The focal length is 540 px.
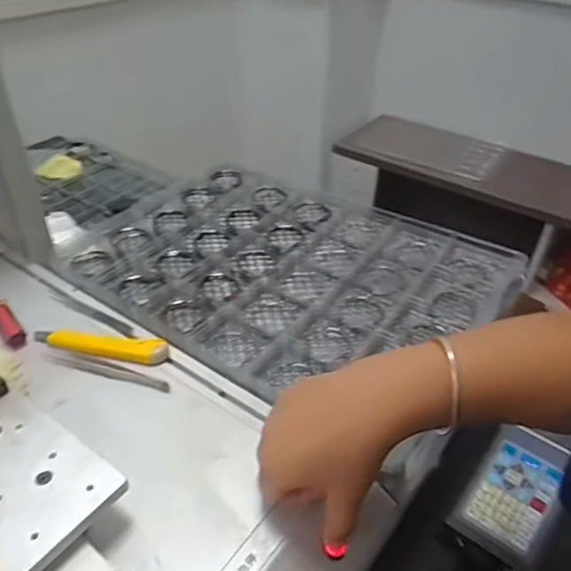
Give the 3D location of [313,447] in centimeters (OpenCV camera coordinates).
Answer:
(1.8, 10.3, 34.3)

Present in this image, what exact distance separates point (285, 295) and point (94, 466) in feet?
0.881

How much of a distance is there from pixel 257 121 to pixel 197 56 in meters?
0.253

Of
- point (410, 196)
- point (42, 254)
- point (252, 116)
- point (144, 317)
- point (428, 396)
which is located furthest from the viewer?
point (252, 116)

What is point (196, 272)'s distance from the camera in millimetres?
604

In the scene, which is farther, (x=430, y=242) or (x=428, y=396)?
(x=430, y=242)

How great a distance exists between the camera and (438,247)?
2.002 feet

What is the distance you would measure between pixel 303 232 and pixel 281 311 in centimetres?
13.8

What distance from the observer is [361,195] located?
1540mm

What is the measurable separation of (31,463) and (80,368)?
0.404 feet

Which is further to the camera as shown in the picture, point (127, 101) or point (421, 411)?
point (127, 101)

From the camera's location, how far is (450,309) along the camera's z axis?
534mm

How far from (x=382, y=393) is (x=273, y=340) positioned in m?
0.191

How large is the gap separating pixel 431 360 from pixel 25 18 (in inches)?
63.87

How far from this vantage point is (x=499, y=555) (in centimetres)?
47.0

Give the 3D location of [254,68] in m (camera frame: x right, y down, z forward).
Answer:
(-0.090, -0.634, 1.575)

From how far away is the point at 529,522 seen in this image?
0.487 meters

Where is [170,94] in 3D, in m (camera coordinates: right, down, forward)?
(-0.355, -0.590, 1.664)

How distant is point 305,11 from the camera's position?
4.684 ft

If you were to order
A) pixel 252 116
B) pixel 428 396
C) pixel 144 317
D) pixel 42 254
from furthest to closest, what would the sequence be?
1. pixel 252 116
2. pixel 42 254
3. pixel 144 317
4. pixel 428 396

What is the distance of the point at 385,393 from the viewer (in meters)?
0.336

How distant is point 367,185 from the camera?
4.990 feet

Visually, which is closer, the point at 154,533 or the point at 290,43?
the point at 154,533
